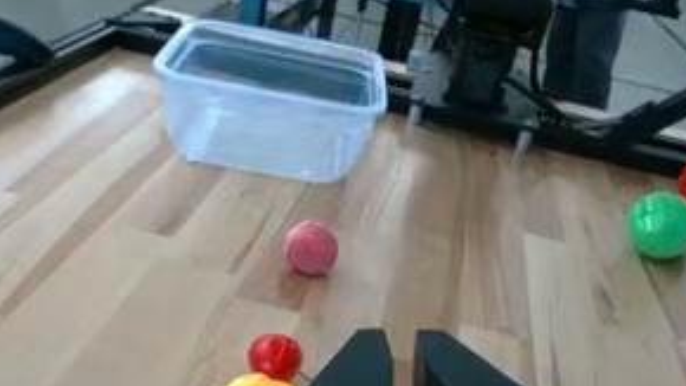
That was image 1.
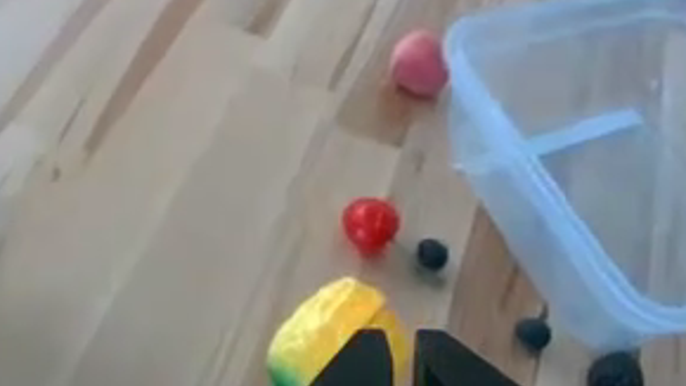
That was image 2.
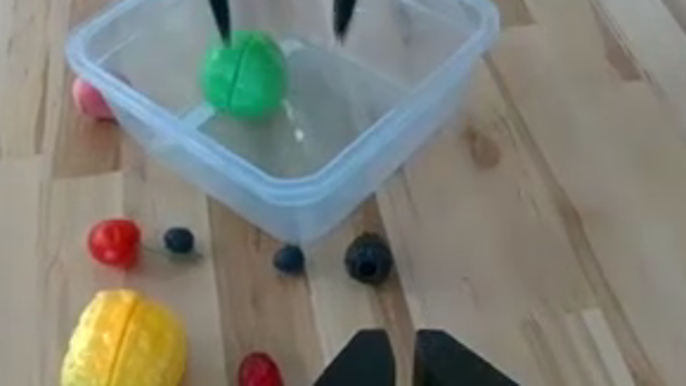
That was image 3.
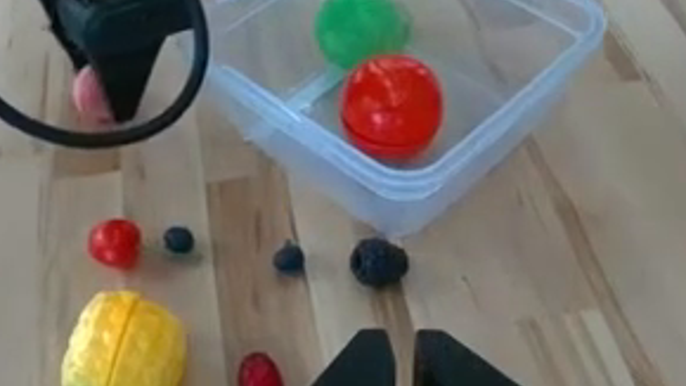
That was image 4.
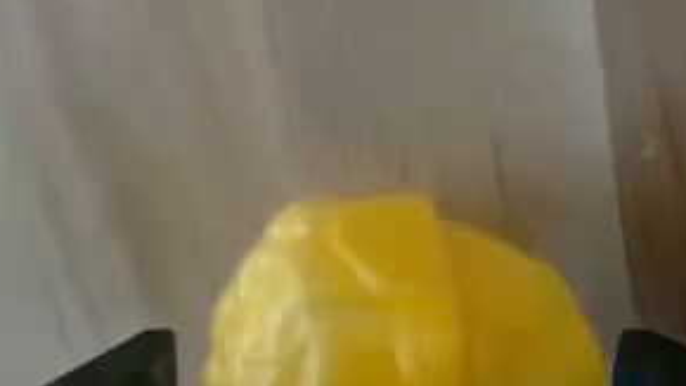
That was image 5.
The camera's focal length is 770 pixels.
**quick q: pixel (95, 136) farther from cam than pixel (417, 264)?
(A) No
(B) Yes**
B

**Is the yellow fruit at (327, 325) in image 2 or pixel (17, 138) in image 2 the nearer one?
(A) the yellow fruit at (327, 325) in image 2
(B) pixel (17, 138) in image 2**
A

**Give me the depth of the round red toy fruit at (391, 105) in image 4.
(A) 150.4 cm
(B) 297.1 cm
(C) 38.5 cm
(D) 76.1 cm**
C

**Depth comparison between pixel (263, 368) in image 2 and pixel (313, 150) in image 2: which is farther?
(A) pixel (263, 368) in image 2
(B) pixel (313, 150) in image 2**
B

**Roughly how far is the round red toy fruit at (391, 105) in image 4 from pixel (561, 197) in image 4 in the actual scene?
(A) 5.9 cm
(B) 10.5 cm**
B

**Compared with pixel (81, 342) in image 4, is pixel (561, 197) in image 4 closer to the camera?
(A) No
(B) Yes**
A

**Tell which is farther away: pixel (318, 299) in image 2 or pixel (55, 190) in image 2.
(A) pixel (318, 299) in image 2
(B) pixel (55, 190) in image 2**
B

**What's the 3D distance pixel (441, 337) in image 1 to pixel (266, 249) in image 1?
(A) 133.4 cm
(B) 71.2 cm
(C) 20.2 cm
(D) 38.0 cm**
D

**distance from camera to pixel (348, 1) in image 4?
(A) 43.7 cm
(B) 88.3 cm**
A

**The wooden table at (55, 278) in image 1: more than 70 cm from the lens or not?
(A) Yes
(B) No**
B

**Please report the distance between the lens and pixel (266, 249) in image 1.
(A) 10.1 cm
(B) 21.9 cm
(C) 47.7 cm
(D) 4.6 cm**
C

